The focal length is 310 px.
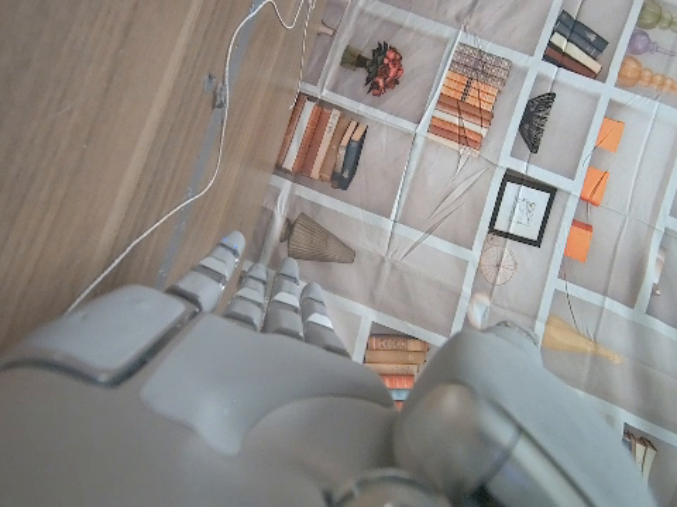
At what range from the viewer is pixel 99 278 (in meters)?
0.170

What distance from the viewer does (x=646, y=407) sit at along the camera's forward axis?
22.94 inches

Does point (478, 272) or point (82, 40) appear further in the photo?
point (478, 272)

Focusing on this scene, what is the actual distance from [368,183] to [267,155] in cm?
19.0

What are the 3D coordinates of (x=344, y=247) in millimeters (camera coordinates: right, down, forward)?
(9, -10, 555)

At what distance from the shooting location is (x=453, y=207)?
1.914 feet

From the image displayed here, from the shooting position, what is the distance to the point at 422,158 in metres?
0.587

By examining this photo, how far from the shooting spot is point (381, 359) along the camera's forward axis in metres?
0.543

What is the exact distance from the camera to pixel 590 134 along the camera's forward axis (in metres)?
0.622

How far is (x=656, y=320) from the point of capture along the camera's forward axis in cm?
59.9

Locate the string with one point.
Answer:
(217, 166)

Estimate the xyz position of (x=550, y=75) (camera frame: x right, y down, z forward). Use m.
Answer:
(0.386, -0.303, 0.627)

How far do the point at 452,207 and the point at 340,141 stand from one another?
227mm

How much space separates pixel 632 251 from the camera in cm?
60.7

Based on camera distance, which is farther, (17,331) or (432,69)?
(432,69)

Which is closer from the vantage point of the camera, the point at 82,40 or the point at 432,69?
the point at 82,40

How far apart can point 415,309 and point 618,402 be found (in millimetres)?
377

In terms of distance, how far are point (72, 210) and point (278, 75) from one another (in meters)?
0.351
